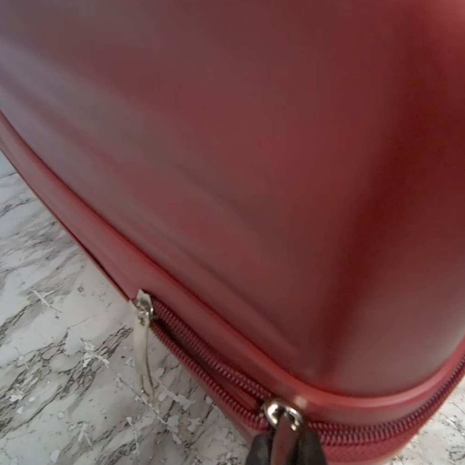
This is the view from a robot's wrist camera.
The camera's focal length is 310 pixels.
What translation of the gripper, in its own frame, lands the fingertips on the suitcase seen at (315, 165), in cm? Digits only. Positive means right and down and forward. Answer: +0.7, -7.9, -0.7
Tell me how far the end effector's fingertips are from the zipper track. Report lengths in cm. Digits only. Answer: 6.0
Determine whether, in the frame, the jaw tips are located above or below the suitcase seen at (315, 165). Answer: below
